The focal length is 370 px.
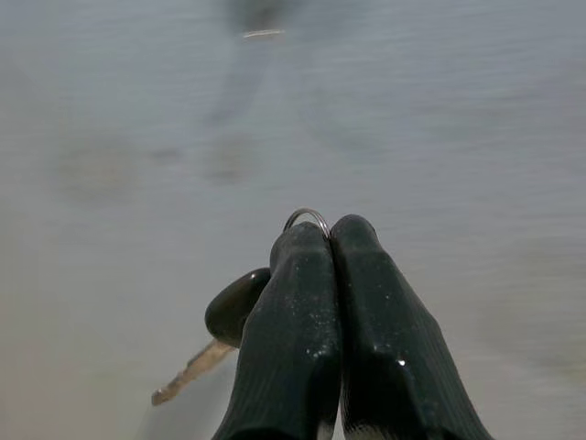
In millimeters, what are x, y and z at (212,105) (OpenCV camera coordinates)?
(-39, -56, 188)

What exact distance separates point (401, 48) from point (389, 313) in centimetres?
12.0

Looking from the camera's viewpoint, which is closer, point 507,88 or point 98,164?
point 507,88

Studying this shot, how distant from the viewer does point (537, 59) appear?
0.127 m

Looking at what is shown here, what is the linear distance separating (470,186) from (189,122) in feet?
0.463

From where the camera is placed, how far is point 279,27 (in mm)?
161

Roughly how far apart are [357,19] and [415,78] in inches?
1.30

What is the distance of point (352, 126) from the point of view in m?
0.162

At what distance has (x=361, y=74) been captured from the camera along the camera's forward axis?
0.504ft

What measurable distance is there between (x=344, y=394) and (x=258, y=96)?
0.476 feet

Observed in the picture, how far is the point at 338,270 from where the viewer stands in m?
0.075

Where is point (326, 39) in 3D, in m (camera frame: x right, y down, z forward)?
(0.015, -0.074, 0.155)

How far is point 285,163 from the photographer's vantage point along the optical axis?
182 millimetres

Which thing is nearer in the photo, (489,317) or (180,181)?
(489,317)

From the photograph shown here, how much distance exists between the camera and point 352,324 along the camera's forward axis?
6.2 cm

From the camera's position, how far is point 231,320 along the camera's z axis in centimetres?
9.6

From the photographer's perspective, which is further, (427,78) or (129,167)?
(129,167)
